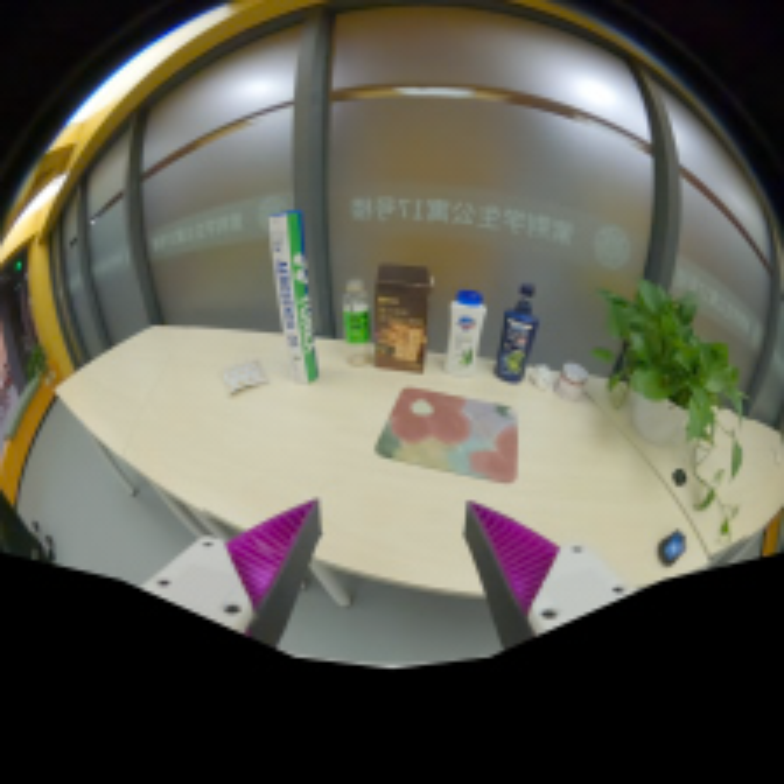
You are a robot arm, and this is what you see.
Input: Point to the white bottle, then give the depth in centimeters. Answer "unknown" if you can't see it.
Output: (467,334), 66.2 cm
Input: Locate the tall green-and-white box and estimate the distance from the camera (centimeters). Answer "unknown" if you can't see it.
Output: (295,299), 56.8 cm
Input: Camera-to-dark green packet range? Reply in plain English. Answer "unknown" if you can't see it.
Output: unknown
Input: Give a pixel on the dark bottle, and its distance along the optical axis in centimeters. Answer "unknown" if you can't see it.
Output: (519,337), 63.4 cm
